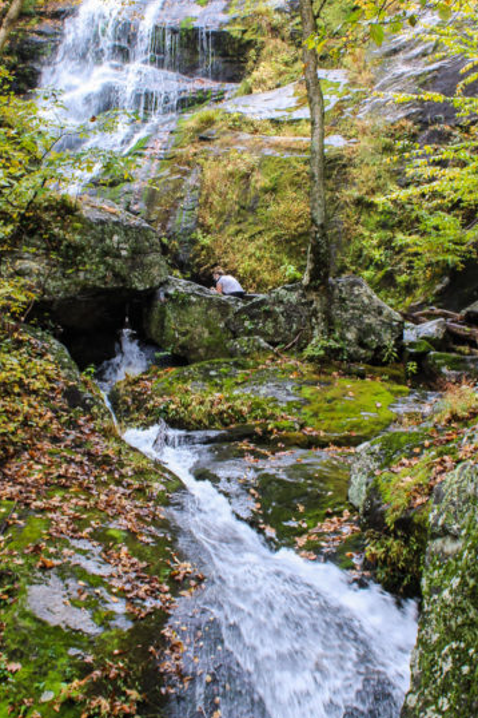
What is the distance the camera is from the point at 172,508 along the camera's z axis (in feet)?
22.4

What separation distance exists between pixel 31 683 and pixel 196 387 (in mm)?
5849

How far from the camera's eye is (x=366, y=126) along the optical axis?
49.5ft

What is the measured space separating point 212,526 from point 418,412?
3.37 m

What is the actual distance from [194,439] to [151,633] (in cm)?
396

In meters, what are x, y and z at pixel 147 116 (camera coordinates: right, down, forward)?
(-2.52, -6.73, 17.35)

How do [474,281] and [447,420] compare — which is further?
[474,281]

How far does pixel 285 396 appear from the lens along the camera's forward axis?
30.9 ft

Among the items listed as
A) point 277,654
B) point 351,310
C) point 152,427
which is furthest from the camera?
point 351,310

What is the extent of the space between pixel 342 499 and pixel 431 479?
156cm

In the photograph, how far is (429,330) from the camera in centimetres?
1140

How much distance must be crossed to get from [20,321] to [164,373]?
8.66 feet

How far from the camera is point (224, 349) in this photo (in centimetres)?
1110

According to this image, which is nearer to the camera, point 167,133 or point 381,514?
point 381,514

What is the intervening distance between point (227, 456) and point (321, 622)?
3.05m

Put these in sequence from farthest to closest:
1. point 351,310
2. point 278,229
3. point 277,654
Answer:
1. point 278,229
2. point 351,310
3. point 277,654

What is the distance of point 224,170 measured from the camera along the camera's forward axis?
15.3 m

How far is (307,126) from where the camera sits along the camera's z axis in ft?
52.7

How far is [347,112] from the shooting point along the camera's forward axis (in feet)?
51.3

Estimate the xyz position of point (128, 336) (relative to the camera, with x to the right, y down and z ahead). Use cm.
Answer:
(-203, -45, 1190)

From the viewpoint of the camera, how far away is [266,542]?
6429 millimetres

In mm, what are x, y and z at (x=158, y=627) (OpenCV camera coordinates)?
(-607, 2022, 5008)
